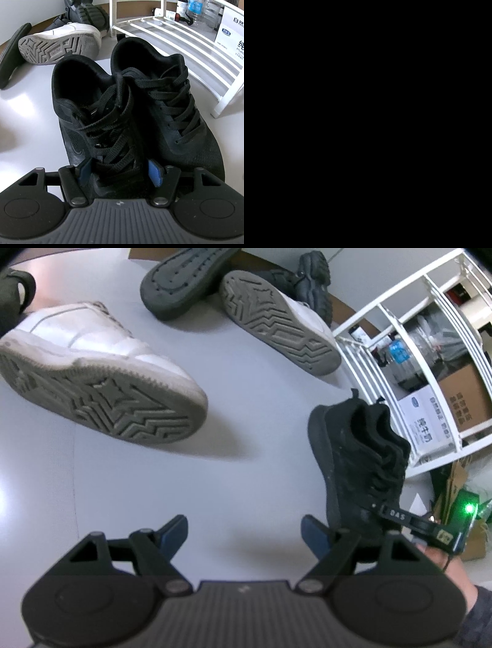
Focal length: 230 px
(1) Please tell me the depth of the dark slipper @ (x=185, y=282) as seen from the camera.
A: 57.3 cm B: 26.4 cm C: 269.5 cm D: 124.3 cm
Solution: B: 26.4 cm
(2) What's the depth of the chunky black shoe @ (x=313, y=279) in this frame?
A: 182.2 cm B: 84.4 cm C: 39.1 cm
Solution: C: 39.1 cm
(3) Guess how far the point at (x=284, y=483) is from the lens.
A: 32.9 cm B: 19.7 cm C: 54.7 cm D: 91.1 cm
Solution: A: 32.9 cm
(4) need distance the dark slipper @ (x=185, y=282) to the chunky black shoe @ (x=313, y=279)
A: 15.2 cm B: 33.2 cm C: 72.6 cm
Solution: B: 33.2 cm
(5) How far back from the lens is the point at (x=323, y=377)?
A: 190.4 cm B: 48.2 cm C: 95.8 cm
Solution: B: 48.2 cm
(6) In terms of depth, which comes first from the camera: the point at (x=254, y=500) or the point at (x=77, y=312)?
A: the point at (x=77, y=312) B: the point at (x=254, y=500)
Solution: A: the point at (x=77, y=312)
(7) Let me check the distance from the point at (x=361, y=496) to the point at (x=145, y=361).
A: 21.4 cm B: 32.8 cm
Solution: B: 32.8 cm
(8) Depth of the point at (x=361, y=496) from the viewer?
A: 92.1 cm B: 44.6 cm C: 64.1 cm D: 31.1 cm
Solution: D: 31.1 cm
